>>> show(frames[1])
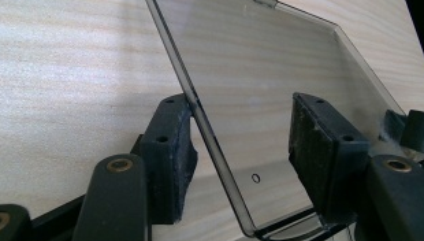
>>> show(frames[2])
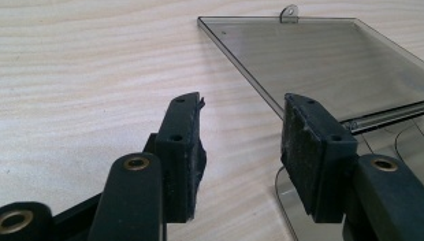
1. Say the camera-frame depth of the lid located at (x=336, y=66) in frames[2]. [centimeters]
25.4
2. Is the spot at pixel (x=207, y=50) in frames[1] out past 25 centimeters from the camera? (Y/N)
N
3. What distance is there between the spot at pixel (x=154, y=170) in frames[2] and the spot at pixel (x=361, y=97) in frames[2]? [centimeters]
22.1
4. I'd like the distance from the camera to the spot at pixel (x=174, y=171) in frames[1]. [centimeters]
7.4
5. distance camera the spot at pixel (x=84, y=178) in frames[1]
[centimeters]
9.6
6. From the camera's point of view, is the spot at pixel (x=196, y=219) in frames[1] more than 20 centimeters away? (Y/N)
N
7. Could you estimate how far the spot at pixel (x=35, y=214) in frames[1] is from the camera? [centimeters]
8.6
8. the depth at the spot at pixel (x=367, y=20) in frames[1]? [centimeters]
31.0
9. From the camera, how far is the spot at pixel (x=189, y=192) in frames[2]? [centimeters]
8.5
